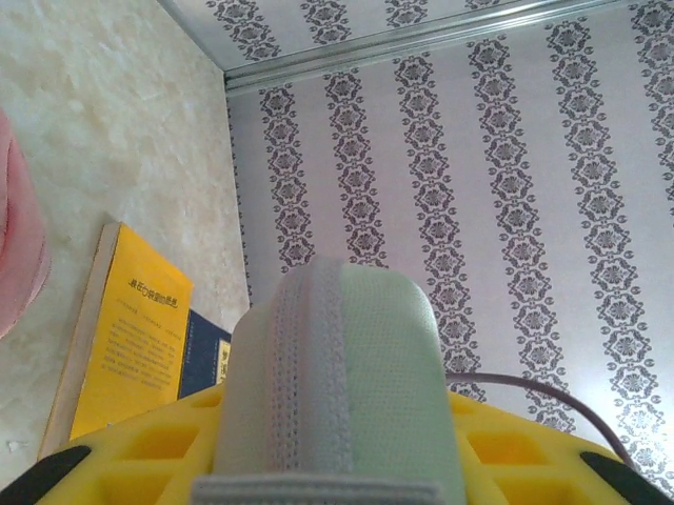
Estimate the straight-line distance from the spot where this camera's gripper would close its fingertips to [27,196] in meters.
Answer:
0.213

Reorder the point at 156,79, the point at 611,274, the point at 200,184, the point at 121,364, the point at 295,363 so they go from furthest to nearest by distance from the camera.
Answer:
the point at 611,274
the point at 200,184
the point at 156,79
the point at 121,364
the point at 295,363

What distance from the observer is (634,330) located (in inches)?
26.70

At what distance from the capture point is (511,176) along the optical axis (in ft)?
2.379

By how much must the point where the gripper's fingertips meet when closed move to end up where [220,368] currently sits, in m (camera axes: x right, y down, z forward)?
(-0.146, 0.116, 0.457)

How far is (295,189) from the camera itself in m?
0.800

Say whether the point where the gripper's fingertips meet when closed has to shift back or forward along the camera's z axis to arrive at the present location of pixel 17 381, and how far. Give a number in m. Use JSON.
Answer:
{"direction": "forward", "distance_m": 0.188}

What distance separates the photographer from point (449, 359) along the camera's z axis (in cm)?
73.1

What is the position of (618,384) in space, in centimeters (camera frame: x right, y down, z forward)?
(47.9, 21.3, 67.9)

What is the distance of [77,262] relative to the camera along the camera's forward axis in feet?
1.144

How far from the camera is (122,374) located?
14.11 inches

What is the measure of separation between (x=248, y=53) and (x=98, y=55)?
395 millimetres

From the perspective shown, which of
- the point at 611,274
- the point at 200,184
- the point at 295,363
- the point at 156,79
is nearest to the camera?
the point at 295,363

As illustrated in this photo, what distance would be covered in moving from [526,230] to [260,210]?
487mm

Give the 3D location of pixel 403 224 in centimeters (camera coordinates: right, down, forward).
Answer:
(13.5, -5.7, 75.8)

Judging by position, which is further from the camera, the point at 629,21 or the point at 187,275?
the point at 629,21

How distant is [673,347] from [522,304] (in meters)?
0.240

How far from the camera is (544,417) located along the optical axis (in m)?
0.697

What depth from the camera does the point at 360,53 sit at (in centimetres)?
77.3

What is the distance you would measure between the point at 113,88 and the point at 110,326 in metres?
0.252

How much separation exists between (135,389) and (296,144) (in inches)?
22.07

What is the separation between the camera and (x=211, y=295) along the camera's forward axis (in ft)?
1.901

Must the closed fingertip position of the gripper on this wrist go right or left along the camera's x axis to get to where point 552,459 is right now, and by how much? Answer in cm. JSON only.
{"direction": "right", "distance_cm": 3.3}

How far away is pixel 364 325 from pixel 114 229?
0.379 meters

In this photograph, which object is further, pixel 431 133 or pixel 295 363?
pixel 431 133

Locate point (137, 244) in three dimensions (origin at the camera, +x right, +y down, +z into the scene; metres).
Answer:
(-0.190, -0.011, 0.406)
